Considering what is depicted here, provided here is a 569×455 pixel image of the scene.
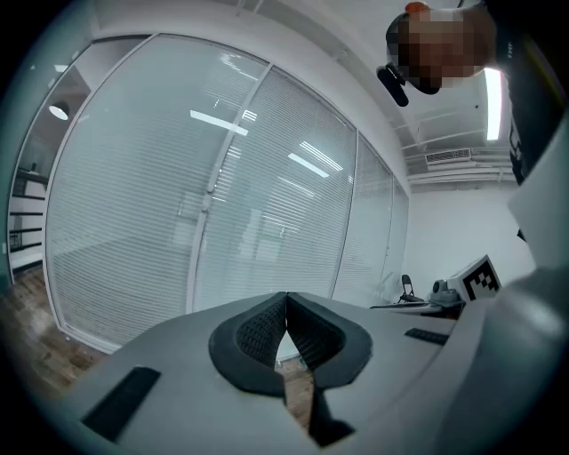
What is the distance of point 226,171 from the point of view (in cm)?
66.2

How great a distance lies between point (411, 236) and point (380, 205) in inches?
66.65

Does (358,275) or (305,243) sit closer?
(305,243)

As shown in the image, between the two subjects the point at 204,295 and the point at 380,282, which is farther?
the point at 380,282

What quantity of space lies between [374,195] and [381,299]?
1.748 metres

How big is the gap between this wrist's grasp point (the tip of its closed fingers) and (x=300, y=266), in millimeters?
865

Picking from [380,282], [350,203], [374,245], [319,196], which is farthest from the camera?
[380,282]

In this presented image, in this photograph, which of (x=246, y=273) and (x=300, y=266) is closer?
(x=246, y=273)

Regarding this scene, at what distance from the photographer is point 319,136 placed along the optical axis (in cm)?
98.3

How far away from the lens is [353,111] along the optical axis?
1237 millimetres

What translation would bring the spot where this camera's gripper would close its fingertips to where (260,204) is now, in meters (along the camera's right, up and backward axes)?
(-0.154, 0.188, -0.665)

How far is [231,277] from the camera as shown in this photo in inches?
27.76

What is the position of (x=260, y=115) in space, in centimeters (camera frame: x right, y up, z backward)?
(-17.0, 74.6, -72.5)

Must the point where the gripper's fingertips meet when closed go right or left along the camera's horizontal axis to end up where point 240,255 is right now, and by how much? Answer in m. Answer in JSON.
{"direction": "left", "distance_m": 0.264}

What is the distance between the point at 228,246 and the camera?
694 millimetres

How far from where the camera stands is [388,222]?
67.37 inches

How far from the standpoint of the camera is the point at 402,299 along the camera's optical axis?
1821 millimetres

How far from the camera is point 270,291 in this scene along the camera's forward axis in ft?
2.727

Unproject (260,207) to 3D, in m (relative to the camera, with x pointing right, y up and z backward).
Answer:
(-0.151, 0.119, -0.774)

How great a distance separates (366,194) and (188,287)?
1.739 metres

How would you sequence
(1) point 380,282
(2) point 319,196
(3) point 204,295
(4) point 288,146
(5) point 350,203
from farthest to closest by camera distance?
(1) point 380,282
(5) point 350,203
(2) point 319,196
(4) point 288,146
(3) point 204,295

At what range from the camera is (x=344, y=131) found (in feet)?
3.776

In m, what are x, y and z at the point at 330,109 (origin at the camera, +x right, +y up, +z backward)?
(0.448, 1.191, -1.057)

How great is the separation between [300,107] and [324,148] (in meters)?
0.407

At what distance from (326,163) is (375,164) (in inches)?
39.35

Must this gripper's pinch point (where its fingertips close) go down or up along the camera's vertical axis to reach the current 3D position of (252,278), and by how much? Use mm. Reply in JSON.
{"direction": "down", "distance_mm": 254}

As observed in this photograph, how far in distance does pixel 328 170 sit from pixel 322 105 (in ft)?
2.310
